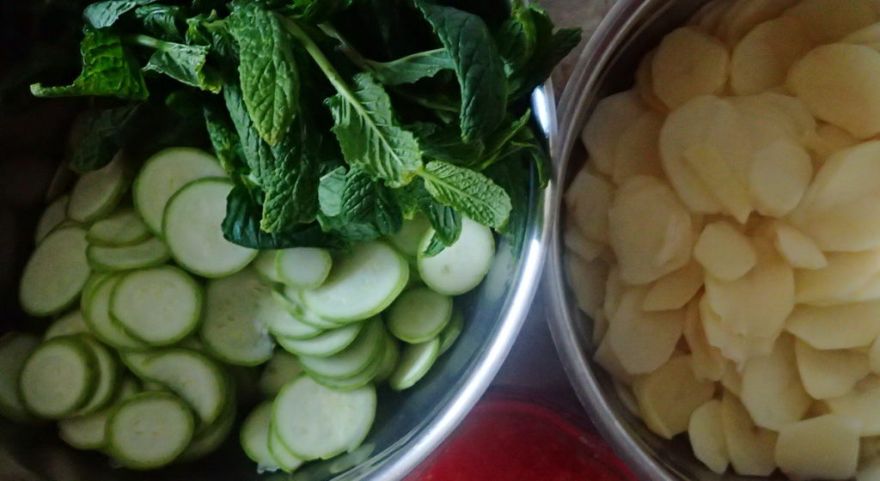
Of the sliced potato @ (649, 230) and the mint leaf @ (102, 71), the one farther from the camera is the sliced potato.
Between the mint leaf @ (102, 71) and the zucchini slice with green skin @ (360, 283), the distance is 5.6 inches.
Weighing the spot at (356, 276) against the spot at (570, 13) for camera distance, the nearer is the spot at (356, 276).
